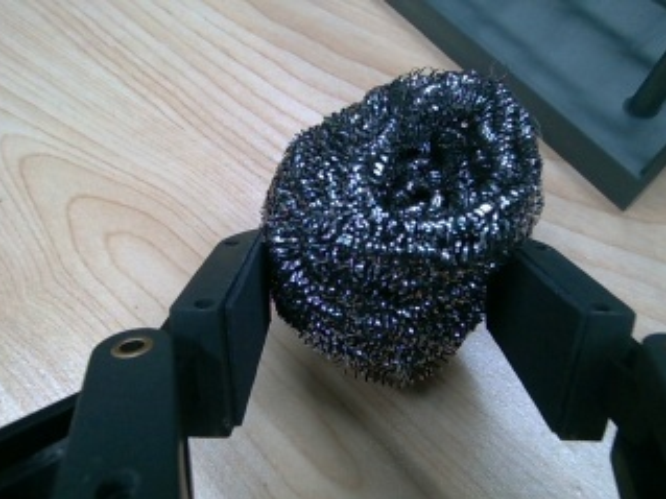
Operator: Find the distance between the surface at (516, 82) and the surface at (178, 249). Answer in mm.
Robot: 124
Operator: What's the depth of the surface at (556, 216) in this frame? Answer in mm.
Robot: 139
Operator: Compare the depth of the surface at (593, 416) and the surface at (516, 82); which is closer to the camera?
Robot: surface at (593, 416)
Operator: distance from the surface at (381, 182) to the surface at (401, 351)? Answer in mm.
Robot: 30
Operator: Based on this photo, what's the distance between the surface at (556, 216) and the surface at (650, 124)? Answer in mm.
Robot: 38
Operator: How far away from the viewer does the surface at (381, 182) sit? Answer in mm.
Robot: 76
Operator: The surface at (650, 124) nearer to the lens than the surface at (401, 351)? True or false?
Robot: false
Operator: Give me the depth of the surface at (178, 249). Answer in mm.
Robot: 140
